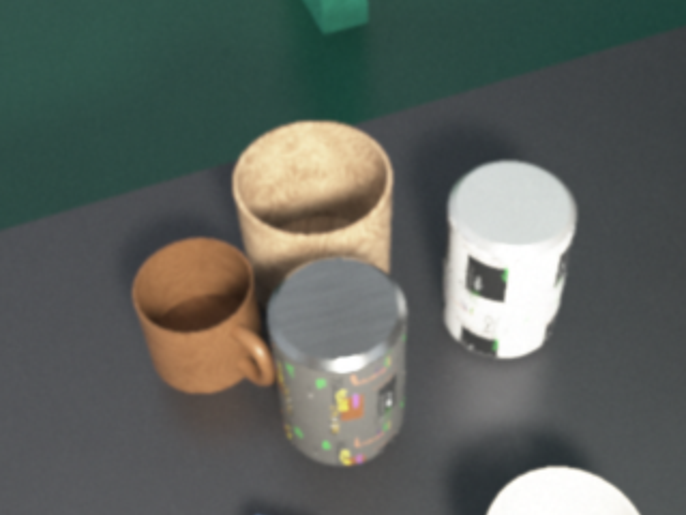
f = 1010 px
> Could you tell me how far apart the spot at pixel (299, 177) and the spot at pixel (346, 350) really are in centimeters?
19.0
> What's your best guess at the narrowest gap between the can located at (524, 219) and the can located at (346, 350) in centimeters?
5.0
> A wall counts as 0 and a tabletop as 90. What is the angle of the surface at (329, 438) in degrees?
0
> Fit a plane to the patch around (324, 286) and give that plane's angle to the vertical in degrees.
90
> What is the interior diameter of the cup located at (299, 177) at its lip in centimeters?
9.3
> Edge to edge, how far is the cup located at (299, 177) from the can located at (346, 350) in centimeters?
2.2
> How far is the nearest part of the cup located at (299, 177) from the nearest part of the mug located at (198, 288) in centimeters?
0.7
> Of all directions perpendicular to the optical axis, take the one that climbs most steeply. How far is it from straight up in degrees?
52
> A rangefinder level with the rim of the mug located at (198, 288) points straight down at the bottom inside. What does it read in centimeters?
5.6
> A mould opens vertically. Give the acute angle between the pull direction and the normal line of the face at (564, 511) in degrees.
81
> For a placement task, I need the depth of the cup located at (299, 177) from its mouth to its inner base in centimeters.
9.0
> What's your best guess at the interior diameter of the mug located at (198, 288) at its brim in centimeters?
6.9
